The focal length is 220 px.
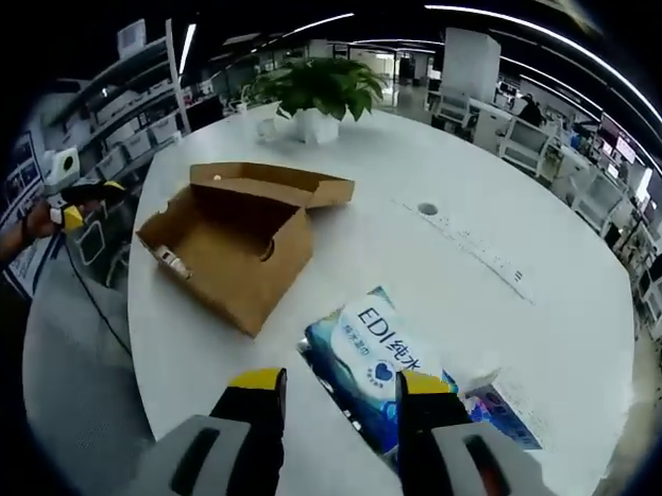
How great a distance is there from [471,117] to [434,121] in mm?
753

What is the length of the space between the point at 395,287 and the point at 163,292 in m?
0.382

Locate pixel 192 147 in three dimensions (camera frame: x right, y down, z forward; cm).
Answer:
(-70.3, -52.9, 90.6)

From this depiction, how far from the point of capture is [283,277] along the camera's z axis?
0.276 m

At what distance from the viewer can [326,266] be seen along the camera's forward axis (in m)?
0.324

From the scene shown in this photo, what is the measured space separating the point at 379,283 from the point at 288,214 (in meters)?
0.156

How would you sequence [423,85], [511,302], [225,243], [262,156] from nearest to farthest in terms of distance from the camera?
[511,302] < [225,243] < [262,156] < [423,85]

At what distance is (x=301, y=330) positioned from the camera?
25.7 cm

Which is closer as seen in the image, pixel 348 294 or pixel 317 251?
pixel 348 294

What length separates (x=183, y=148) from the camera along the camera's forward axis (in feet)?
3.086

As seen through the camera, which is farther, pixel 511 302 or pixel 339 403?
pixel 511 302

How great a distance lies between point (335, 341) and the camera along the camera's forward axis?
0.601ft

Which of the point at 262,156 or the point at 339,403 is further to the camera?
the point at 262,156

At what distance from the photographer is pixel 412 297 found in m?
0.279

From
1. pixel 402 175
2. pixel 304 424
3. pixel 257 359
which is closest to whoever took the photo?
pixel 304 424

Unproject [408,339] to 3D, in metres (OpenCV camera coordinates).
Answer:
(0.068, 0.080, 0.177)

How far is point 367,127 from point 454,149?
34.3cm

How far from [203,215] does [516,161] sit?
2.552 meters

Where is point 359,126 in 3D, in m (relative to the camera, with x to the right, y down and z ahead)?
(0.108, -0.488, 0.803)

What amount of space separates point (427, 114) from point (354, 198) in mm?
4289

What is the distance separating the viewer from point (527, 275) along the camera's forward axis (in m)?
0.284

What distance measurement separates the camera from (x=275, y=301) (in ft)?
0.901

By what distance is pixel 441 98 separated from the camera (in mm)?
2364
